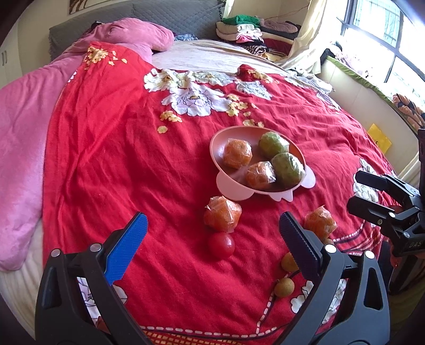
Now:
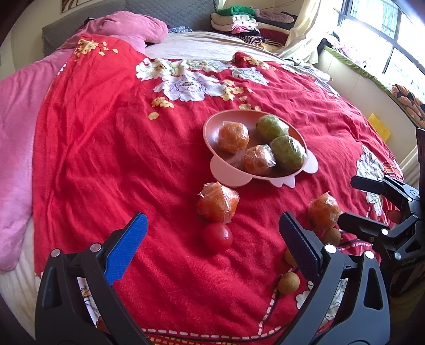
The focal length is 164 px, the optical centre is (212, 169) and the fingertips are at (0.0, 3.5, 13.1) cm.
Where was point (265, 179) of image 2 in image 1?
[266, 194]
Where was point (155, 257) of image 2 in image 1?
[165, 262]
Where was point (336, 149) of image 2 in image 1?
[334, 164]
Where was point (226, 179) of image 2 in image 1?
[231, 193]
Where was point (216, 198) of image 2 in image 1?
[221, 211]
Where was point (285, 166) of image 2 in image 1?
[284, 181]
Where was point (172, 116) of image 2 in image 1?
[180, 131]
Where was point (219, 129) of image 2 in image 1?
[225, 145]
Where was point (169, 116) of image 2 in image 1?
[177, 130]
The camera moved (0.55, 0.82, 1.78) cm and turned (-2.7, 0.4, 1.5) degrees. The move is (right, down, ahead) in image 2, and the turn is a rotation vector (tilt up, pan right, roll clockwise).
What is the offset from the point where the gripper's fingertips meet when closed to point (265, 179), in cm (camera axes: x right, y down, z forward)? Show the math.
Match in image 1: (266, 194)
Lens distortion: small
With the camera's turn undone = (266, 194) rotated by (2.7, -0.4, -1.5) degrees = (265, 185)
Parallax in y = 185 - 179 = 6 px, too small to triangulate
Depth by eye: about 17.2 cm
Right of the camera: about 5.8 cm
Down from the camera: about 1.1 cm
Offset = (right, down, depth) - fingertips = (5.8, 1.1, 17.2) - (0.0, 3.5, 13.1) = (5.8, -2.4, 4.1) cm
Is that point where the fingertips would close? no
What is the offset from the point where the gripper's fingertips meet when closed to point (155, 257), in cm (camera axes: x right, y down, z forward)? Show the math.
Match in image 1: (165, 262)
Lens distortion: too large to triangulate
Depth by eye: about 12.2 cm
Right of the camera: about -5.0 cm
Down from the camera: about 7.6 cm
Offset = (right, down, depth) - fingertips = (-5.0, 7.6, 12.2) - (0.0, 3.5, 13.1) = (-5.0, 4.1, -0.9) cm
Is that point where the fingertips would close? no
